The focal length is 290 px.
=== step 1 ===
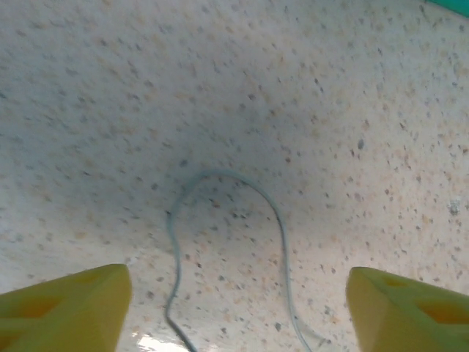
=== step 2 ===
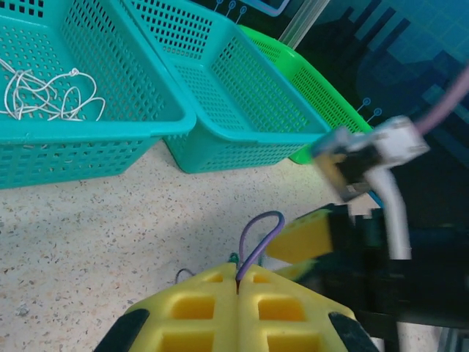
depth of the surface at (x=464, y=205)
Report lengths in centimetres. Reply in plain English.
Estimated at 57.6cm.
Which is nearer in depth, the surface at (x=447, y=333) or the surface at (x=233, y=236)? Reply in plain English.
The surface at (x=233, y=236) is in front.
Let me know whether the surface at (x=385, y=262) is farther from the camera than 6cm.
Yes.
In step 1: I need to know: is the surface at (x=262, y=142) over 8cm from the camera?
Yes.
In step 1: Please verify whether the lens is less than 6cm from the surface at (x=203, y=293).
No.
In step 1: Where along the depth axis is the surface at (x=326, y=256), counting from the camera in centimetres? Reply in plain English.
14.9cm, roughly.
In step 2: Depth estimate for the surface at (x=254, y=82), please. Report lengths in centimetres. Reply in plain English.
I'd estimate 53.3cm.
